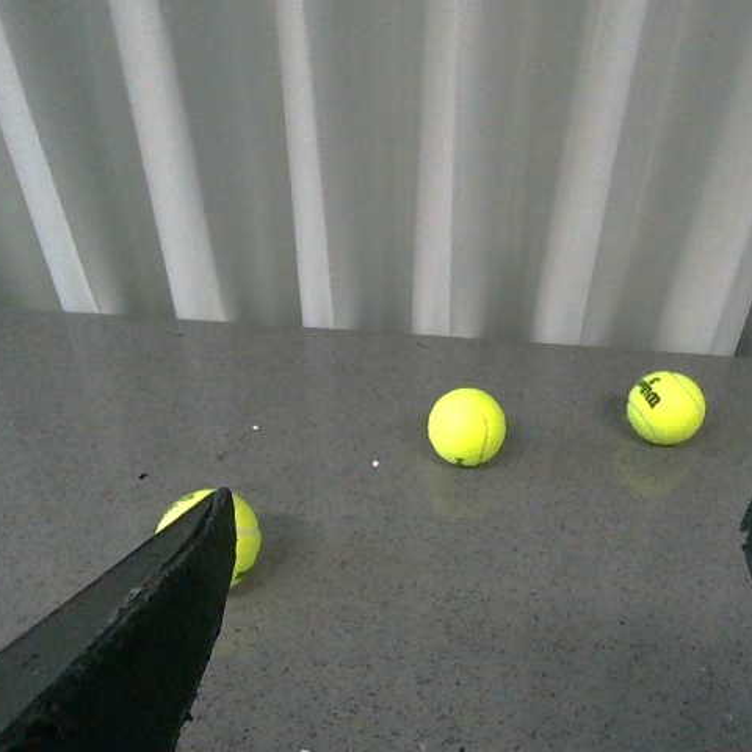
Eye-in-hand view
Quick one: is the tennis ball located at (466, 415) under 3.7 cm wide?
No
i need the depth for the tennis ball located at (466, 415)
52.3 cm
